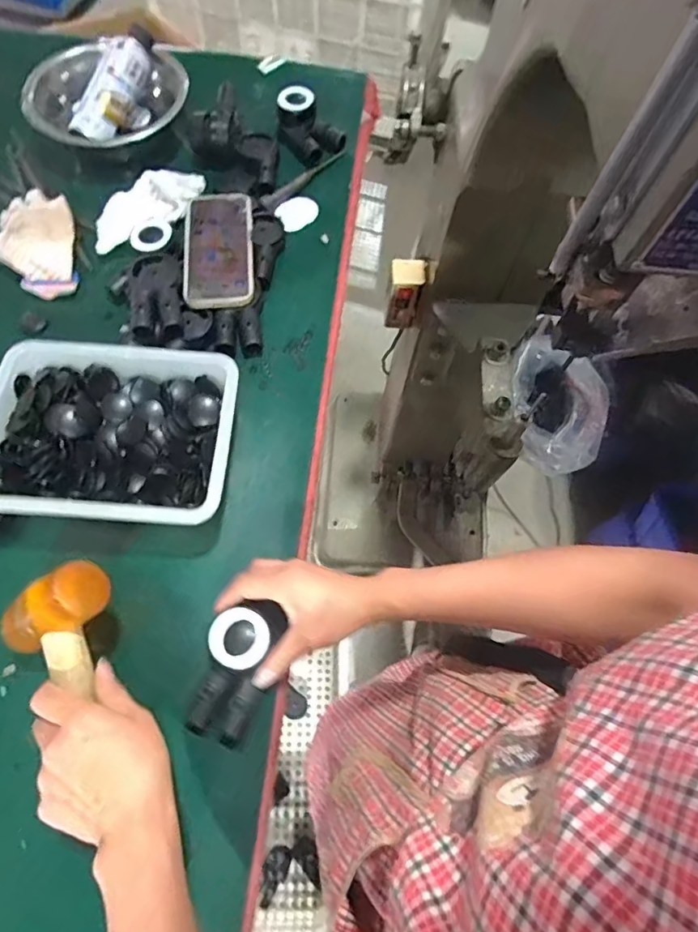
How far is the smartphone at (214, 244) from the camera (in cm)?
61.9
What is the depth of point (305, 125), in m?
0.700
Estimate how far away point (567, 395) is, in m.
0.646
